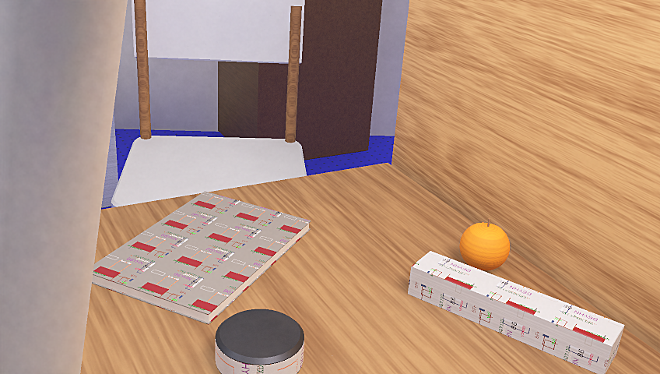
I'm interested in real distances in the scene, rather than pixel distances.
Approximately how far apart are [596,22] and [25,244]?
0.68m

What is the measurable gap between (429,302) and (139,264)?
331 mm

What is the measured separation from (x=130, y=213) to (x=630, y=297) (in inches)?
24.58

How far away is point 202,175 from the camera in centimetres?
174.3

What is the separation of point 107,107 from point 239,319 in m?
0.44

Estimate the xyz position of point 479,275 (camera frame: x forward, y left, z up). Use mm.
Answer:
(816, -166, -98)

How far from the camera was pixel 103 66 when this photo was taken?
0.29m

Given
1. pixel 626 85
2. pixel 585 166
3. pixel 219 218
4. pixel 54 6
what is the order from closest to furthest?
pixel 54 6 < pixel 626 85 < pixel 585 166 < pixel 219 218

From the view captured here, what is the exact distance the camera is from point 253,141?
6.425 feet

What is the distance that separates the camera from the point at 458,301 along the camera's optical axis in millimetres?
804

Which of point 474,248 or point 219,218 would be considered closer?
point 474,248

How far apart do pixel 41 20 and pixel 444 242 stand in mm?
747

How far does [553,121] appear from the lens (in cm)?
87.6

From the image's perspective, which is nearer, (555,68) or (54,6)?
(54,6)

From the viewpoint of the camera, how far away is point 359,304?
81.7 cm

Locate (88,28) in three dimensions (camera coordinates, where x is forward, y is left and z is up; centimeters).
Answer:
(27.9, 9.2, 6.0)

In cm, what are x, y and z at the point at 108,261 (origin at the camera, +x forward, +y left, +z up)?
(83.8, 25.3, -8.5)

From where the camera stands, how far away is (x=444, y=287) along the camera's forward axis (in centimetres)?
80.8

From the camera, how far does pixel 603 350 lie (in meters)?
0.72

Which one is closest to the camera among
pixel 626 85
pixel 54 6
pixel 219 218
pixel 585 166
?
pixel 54 6

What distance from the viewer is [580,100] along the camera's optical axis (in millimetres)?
835

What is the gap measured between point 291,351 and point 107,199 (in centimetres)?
199.0
